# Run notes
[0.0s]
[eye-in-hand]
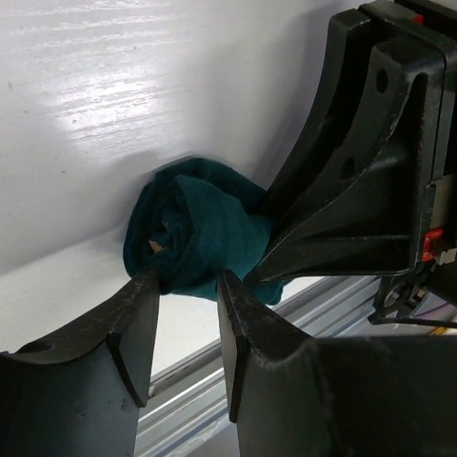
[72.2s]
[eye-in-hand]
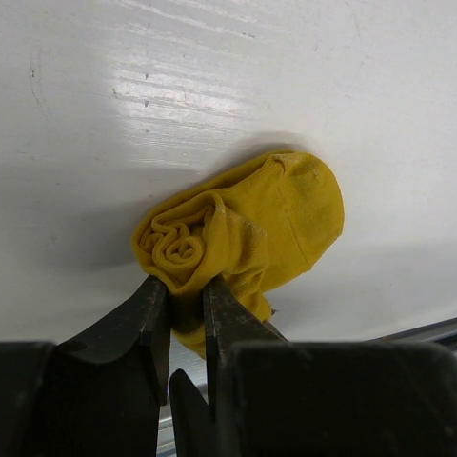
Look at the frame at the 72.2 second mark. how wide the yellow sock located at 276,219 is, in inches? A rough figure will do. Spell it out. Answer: three inches
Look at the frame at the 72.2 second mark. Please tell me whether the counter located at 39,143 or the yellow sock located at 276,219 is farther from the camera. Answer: the yellow sock
